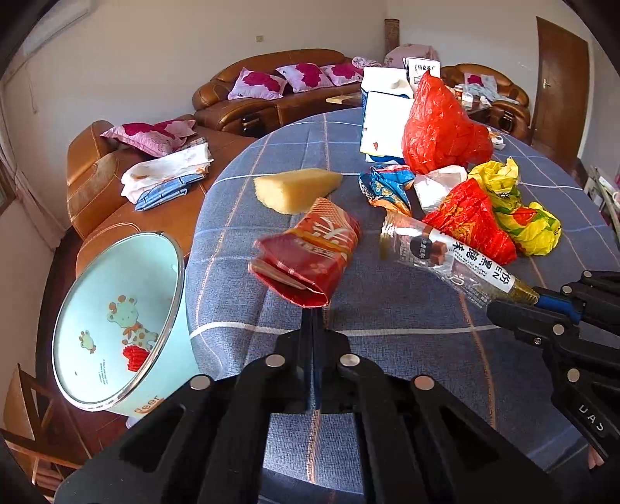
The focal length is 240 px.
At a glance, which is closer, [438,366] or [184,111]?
[438,366]

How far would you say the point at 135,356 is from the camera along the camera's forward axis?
26.1 centimetres

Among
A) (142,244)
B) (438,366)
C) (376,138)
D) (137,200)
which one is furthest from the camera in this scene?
(137,200)

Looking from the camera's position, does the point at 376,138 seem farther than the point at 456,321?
Yes

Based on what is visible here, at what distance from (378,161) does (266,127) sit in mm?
1718

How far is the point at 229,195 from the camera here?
0.768ft

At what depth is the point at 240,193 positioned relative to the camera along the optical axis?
23.4 centimetres

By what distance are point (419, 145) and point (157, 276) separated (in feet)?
1.12

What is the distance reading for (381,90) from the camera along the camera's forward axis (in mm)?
280

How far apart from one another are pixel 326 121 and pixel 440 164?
27.1cm

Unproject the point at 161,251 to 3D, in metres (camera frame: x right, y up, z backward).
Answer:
(-0.178, 0.004, -0.245)

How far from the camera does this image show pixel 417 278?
0.15 meters

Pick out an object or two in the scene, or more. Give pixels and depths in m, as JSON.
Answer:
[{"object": "blue checked table", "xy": [407, 322], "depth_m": 0.122}, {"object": "blue wrapper", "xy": [388, 186], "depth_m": 0.190}, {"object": "red snack packet", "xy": [310, 256], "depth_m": 0.131}, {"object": "yellow sponge wedge", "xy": [297, 188], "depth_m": 0.180}, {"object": "red plastic bag", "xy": [438, 128], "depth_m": 0.148}, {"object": "light blue basin", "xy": [116, 322], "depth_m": 0.263}]

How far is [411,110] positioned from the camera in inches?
6.12

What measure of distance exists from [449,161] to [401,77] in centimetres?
21.5

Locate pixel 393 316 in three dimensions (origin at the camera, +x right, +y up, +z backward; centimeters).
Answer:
(4.6, -3.5, -12.6)

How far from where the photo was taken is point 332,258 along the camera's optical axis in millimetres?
135

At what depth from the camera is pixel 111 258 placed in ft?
0.78
